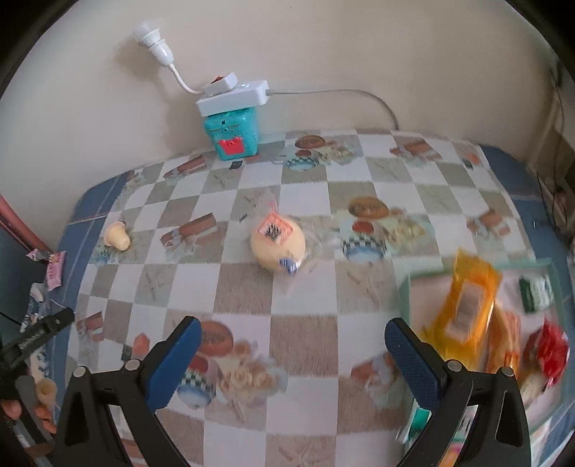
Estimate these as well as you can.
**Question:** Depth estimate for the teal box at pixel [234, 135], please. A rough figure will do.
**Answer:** about 310 mm

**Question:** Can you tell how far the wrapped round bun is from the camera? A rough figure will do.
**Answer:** about 209 mm

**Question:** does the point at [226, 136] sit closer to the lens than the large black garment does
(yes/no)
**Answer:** not found

